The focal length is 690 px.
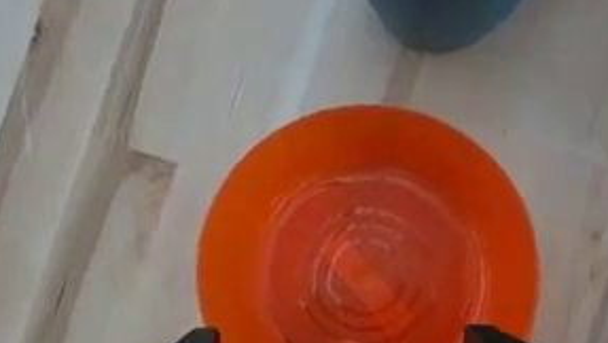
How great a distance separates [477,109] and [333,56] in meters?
0.064

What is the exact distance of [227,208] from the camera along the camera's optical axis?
25.5cm

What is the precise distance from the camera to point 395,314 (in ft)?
0.902

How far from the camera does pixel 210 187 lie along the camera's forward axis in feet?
0.972

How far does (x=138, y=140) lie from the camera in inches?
11.98

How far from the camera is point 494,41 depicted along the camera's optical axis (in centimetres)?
29.5

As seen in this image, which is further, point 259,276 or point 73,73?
point 73,73

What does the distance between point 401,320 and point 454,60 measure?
110 millimetres

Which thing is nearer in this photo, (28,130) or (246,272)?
(246,272)

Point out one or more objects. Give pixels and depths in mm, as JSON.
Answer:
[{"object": "red bowl", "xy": [367, 272], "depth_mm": 280}]

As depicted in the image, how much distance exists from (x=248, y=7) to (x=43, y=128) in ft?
0.353

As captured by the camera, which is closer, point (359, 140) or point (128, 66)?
point (359, 140)

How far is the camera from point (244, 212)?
0.882 feet

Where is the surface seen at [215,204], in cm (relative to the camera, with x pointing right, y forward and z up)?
(-3.2, 24.7, -1.2)

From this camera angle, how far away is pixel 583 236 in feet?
0.903

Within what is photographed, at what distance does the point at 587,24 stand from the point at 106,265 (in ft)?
0.739

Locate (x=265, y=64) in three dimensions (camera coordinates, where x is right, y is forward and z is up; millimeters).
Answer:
(-17, 304, 46)

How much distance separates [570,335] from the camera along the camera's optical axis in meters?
0.268
